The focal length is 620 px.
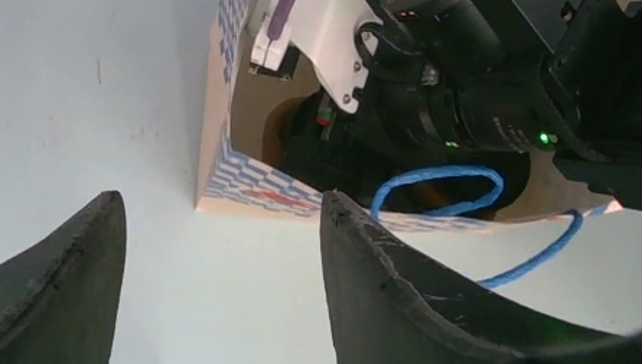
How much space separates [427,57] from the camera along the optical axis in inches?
11.77

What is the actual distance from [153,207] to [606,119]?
1.271 feet

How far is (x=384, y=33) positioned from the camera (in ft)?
1.050

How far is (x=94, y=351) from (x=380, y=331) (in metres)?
0.052

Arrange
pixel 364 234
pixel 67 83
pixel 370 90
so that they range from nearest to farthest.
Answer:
pixel 364 234, pixel 370 90, pixel 67 83

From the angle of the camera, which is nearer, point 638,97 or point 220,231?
point 638,97

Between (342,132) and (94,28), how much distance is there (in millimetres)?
312

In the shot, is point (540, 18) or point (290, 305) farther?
point (290, 305)

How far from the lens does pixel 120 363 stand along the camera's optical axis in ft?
1.713

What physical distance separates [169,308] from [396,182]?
0.860 ft

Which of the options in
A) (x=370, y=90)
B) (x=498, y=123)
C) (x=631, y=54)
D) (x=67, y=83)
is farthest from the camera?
(x=67, y=83)

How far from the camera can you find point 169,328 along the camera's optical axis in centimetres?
53.5

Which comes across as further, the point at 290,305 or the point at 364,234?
the point at 290,305

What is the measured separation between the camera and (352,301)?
112mm

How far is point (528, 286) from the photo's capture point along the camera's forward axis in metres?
0.621

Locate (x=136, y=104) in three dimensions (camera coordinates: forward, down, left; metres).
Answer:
(0.552, -0.071, 0.171)

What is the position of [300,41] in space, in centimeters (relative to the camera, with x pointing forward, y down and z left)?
(31.1, -7.1, 1.1)

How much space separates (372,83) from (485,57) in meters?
0.089

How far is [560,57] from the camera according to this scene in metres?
0.259

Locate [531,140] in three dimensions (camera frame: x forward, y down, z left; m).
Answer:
(0.298, -0.019, -0.094)

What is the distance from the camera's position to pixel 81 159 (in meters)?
0.533

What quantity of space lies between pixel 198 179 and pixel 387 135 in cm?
23.4

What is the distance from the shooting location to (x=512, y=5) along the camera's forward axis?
243 millimetres
